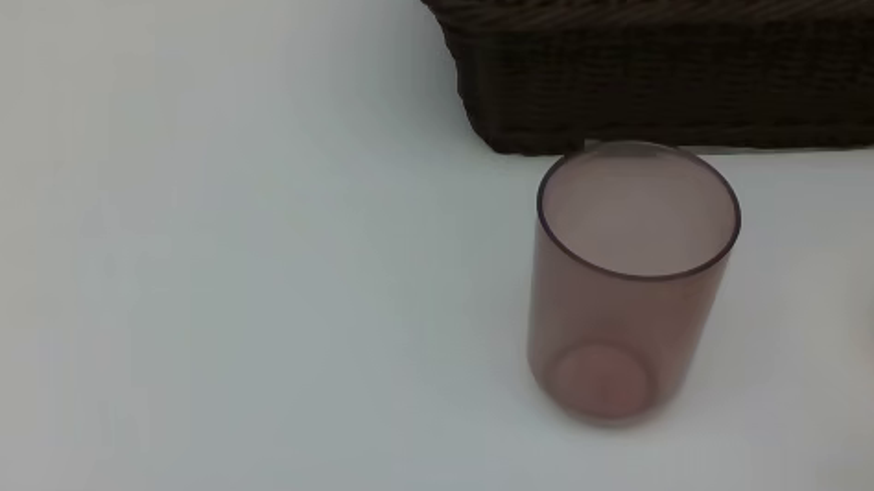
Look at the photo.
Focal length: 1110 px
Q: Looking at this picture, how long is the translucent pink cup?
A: 0.106 meters
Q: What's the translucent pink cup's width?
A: 0.064 meters
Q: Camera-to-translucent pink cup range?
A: 0.363 meters
